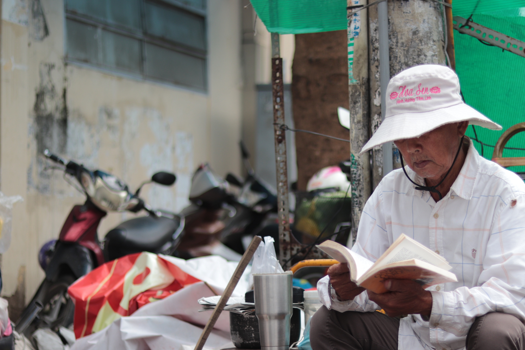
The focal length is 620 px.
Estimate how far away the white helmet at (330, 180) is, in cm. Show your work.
Opposite edges: (307, 184), (350, 184)
Physical size ≈ 35.7 cm
Size in pixels = 350 - 307 = 43 px
Distance from the camera = focal length · physical size / size in pixels = 620 · 35.7 / 43 = 514.7 cm
